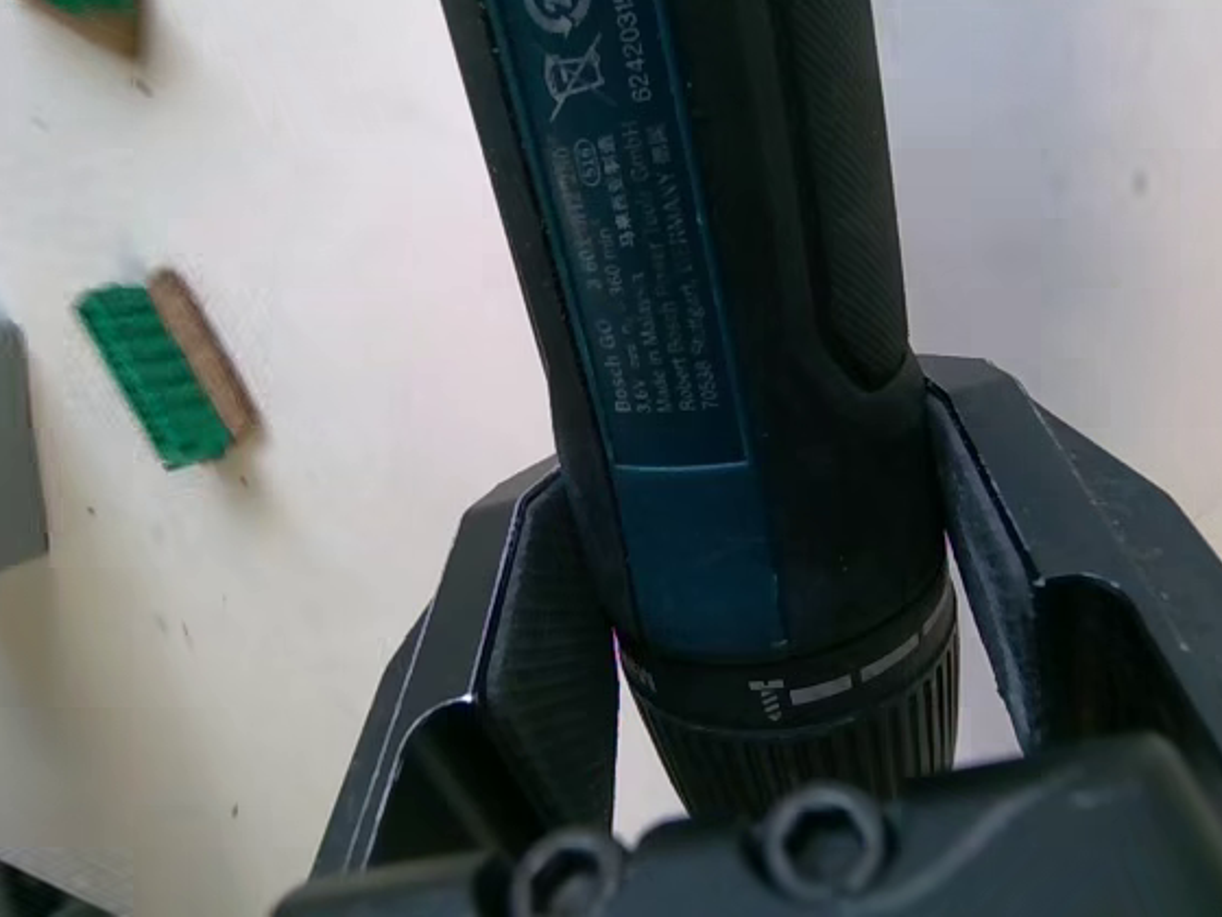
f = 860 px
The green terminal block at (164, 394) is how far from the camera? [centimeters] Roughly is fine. 20 cm
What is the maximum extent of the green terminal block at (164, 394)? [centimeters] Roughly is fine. 5 cm
